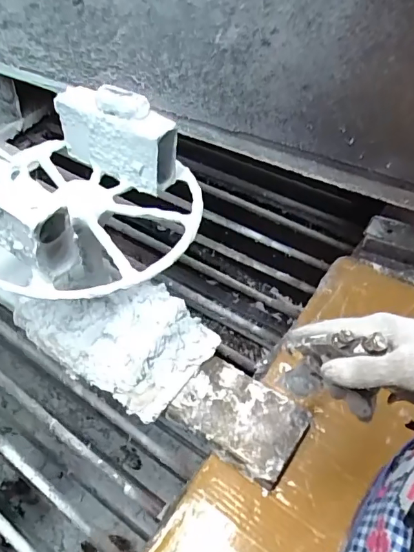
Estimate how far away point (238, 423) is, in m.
0.597
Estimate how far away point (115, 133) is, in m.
0.523
